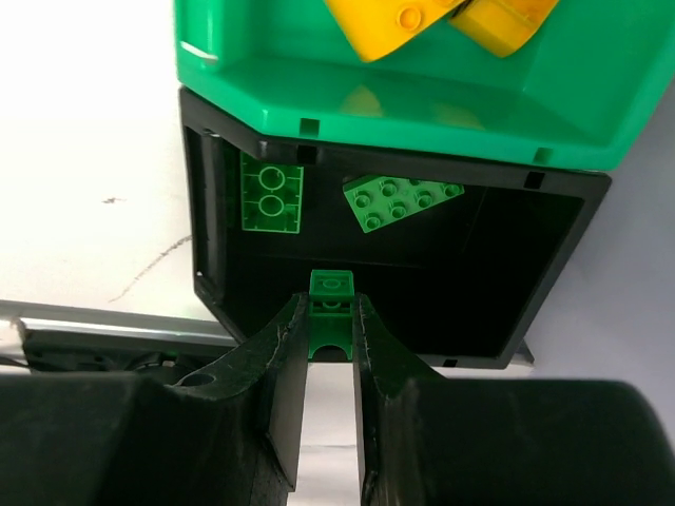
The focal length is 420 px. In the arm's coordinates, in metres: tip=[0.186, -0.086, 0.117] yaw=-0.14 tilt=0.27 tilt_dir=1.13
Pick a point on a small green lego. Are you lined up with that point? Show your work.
Small green lego: pixel (331, 315)
Where the gripper would land: (331, 302)
Error right in the picture ~ 0.000 m
Error up in the picture ~ 0.004 m
Picture right, in the arm's axes = (cos(yaw), sin(yaw)) = (cos(-0.14), sin(-0.14)) = (0.990, -0.140)
Picture up, in the arm's axes = (-sin(yaw), cos(yaw)) = (0.140, 0.990)
Move = error right * picture right + error up * picture up = 0.000 * (0.990, -0.140) + 0.004 * (0.140, 0.990) = (0.001, 0.004) m
Goal = tip + move = (0.186, -0.086) + (0.001, 0.004) = (0.187, -0.082) m
Distance to move = sqrt(0.001**2 + 0.004**2) = 0.004 m
Lined up (within 0.02 m)? 0.004 < 0.02, so yes
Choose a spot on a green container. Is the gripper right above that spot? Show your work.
Green container: pixel (422, 106)
Where the gripper would land: (331, 302)
Error right in the picture ~ 0.040 m
Error up in the picture ~ 0.053 m
Picture right, in the arm's axes = (cos(yaw), sin(yaw)) = (cos(-0.14), sin(-0.14)) = (0.990, -0.140)
Picture up, in the arm's axes = (-sin(yaw), cos(yaw)) = (0.140, 0.990)
Move = error right * picture right + error up * picture up = 0.040 * (0.990, -0.140) + 0.053 * (0.140, 0.990) = (0.047, 0.047) m
Goal = tip + move = (0.186, -0.086) + (0.047, 0.047) = (0.233, -0.039) m
Distance to move = sqrt(0.047**2 + 0.047**2) = 0.066 m
Lined up (within 0.02 m)? 0.066 >= 0.02, so no
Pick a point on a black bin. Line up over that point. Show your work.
Black bin: pixel (207, 212)
Where the gripper would land: (331, 302)
Error right in the picture ~ -0.059 m
Error up in the picture ~ -0.003 m
Picture right, in the arm's axes = (cos(yaw), sin(yaw)) = (cos(-0.14), sin(-0.14)) = (0.990, -0.140)
Picture up, in the arm's axes = (-sin(yaw), cos(yaw)) = (0.140, 0.990)
Move = error right * picture right + error up * picture up = -0.059 * (0.990, -0.140) + (-0.003) * (0.140, 0.990) = (-0.059, 0.005) m
Goal = tip + move = (0.186, -0.086) + (-0.059, 0.005) = (0.127, -0.081) m
Distance to move = sqrt((-0.059)**2 + 0.005**2) = 0.059 m
Lined up already (within 0.02 m)? 0.059 >= 0.02, so no
